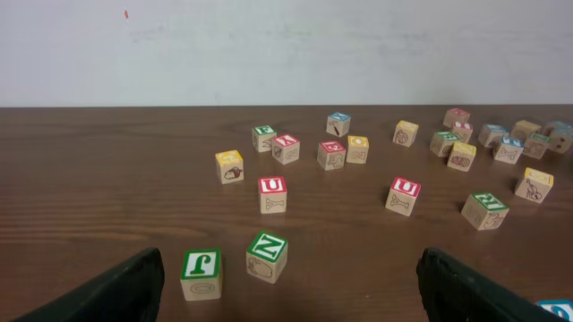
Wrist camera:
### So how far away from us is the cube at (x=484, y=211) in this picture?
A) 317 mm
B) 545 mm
A

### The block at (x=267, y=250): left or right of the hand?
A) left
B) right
A

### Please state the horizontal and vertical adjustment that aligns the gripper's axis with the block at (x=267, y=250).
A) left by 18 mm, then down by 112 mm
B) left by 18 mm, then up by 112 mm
A

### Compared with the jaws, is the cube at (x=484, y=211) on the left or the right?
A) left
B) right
B

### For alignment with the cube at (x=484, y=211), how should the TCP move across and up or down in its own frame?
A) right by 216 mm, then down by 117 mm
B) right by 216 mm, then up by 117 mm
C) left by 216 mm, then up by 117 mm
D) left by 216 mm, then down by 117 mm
A

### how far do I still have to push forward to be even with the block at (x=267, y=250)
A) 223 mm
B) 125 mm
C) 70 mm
B

